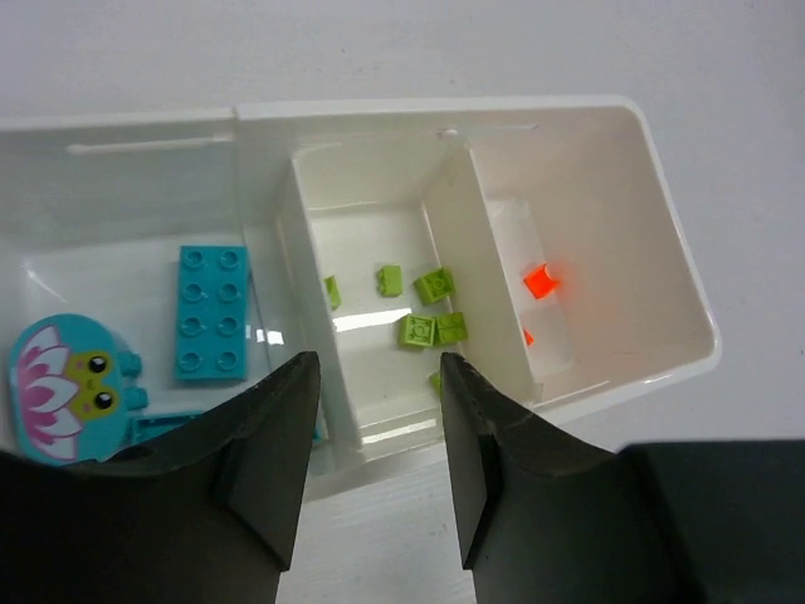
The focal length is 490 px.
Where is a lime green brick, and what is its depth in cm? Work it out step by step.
Location: (434, 286)
Opposite edges: (419, 293), (451, 279)
Apparent size = √((451 - 419)² + (293 - 279)²) = 35 px
Real size ≈ 2.0 cm
Distance = focal length · real size / apparent size = 490 · 2.0 / 35 = 28.0 cm
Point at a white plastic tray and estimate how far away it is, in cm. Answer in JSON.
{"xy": [395, 170], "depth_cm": 24.9}
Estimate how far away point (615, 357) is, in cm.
28.1
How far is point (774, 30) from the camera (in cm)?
47.7
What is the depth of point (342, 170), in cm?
23.5
